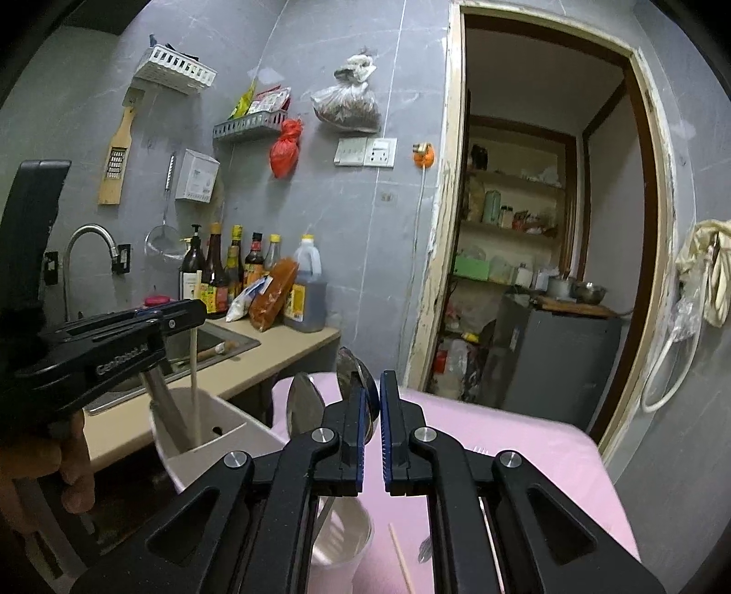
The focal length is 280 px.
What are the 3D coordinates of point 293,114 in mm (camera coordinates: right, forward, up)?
(-240, 740, 636)

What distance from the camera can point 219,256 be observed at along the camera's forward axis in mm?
702

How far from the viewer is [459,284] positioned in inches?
76.22

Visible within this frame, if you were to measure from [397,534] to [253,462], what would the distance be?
0.755 ft

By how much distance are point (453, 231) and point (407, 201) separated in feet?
0.490

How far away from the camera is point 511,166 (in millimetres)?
1677

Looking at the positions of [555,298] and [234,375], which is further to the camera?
[555,298]

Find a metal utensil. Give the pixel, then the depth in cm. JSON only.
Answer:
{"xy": [165, 406], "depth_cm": 16.2}

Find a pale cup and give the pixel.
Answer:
(340,548)

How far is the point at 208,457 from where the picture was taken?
5.76 inches

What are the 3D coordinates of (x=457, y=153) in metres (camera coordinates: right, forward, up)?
(0.237, 0.631, 0.409)

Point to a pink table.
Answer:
(525, 448)

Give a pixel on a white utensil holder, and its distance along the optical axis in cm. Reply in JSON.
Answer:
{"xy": [238, 438], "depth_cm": 17.3}

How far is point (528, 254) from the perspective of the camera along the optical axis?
69.22 inches

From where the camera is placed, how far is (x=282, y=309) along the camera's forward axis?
0.746 m

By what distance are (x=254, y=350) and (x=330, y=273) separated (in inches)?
12.51

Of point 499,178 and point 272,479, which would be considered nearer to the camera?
point 272,479

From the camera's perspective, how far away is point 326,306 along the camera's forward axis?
2.624ft

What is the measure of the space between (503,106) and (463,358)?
1.829 meters

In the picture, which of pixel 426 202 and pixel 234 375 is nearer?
pixel 234 375

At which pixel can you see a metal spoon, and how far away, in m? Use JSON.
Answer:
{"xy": [354, 373], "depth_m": 0.127}

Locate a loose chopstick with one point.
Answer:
[402,562]

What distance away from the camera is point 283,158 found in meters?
0.696
